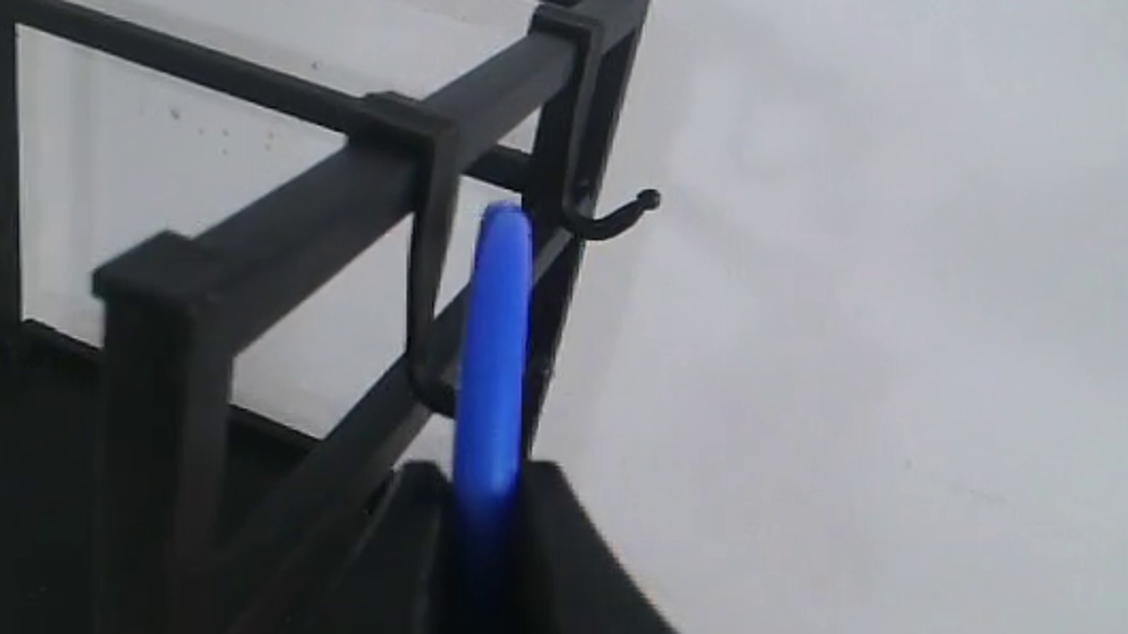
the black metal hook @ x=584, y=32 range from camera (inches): 9.0
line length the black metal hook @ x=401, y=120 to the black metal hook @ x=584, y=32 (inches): 3.5
